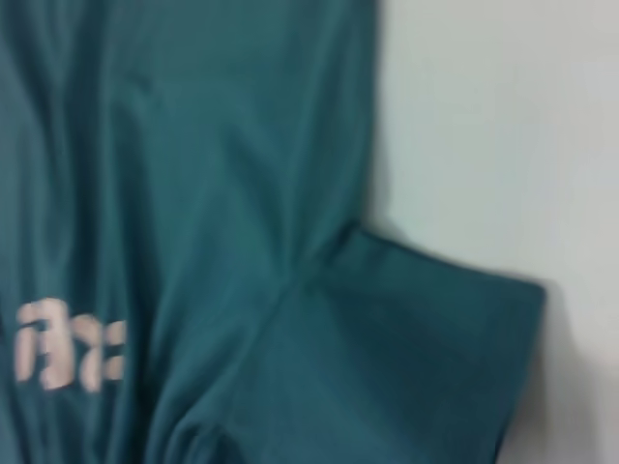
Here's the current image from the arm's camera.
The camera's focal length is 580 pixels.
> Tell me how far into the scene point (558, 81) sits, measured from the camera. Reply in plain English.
Looks like 199 mm.
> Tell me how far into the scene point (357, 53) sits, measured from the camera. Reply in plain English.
Looks like 251 mm.
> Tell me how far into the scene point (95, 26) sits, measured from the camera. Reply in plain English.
Looks like 376 mm.
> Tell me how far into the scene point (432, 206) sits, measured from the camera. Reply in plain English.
Looks like 226 mm.
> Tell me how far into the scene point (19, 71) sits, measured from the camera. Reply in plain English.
Looks like 430 mm.
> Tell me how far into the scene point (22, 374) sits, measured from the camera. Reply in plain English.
Looks like 404 mm.
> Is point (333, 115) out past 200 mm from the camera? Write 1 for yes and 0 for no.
1
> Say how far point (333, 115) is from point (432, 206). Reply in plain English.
roughly 63 mm
